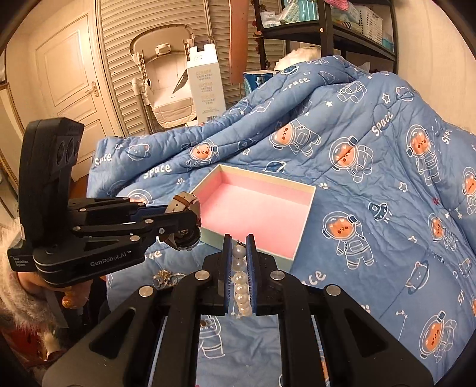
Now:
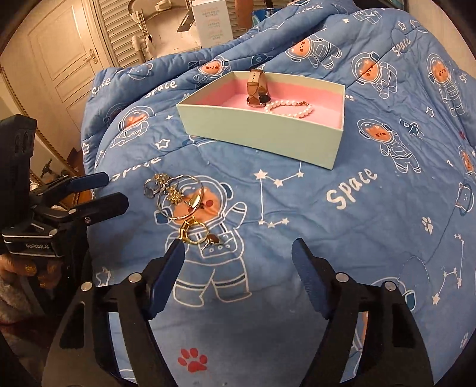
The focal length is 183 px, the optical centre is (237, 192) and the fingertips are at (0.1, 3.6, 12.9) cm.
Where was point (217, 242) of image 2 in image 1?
[205, 325]
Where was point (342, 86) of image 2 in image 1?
[313, 187]
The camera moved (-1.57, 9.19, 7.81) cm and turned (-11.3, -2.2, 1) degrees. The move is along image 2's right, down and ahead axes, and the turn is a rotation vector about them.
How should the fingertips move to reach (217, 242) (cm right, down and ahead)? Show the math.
In image 1: (205, 325)
Lens distortion: too large to triangulate
Depth by eye ≈ 14.3 cm
Right of the camera ≈ -1.7 cm
Down from the camera ≈ 4.1 cm
From the fingertips = (right, down, depth) − fingertips = (-1.7, 4.1, 14.3) − (0.1, 3.6, 12.9) = (-1.8, 0.5, 1.4) cm
If I closed now, would that point be between the fingertips? maybe
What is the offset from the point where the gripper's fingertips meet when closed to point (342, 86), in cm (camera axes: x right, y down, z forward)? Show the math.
In image 1: (313, 187)
Lens distortion: too large to triangulate
Depth by eye ≈ 20.9 cm
Right of the camera ≈ 15.8 cm
Down from the camera ≈ -15.9 cm
From the fingertips = (right, down, depth) − fingertips = (15.8, -15.9, 20.9) − (0.1, 3.6, 12.9) = (15.7, -19.5, 8.0) cm
If I closed now, would that point be between the fingertips? no
